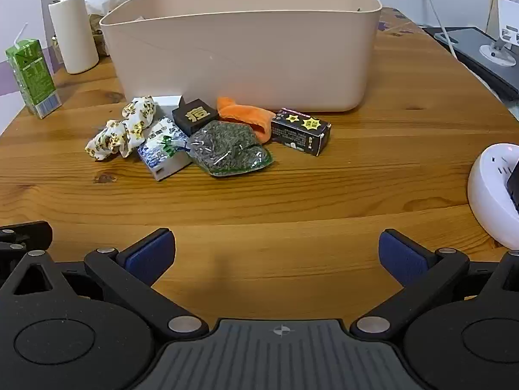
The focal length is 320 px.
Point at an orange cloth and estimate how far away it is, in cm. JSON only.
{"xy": [247, 114], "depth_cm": 30.3}
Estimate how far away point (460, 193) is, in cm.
25.8
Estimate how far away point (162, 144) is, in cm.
25.9
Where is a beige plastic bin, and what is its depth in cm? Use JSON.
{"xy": [240, 50], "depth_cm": 28.3}
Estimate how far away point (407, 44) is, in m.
0.525
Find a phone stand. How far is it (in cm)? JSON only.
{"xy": [505, 37], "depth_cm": 52.6}
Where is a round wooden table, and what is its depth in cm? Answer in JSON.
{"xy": [326, 200], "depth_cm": 25.8}
